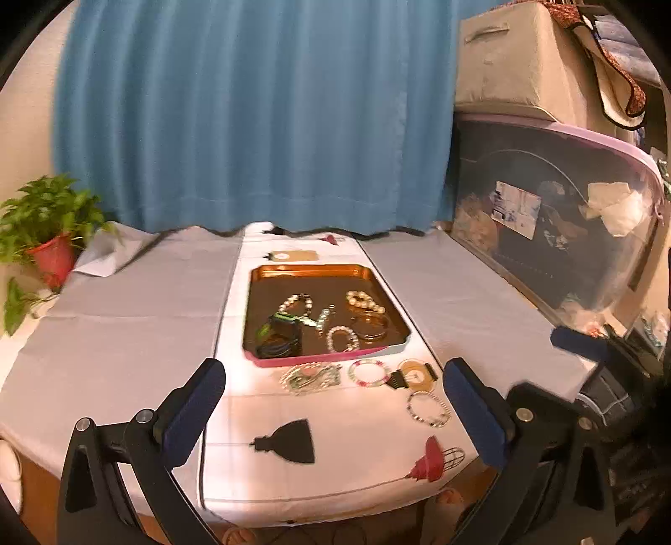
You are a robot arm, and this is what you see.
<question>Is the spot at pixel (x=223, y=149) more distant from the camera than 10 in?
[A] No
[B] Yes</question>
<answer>[B] Yes</answer>
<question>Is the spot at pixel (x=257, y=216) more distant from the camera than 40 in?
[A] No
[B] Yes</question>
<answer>[A] No</answer>
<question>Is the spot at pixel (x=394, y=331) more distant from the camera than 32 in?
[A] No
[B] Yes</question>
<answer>[A] No</answer>
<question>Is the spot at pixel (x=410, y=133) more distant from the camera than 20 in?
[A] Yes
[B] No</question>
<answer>[A] Yes</answer>
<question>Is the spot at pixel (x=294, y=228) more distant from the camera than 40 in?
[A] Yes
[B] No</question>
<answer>[B] No</answer>
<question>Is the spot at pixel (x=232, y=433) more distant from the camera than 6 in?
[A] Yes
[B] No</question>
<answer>[A] Yes</answer>
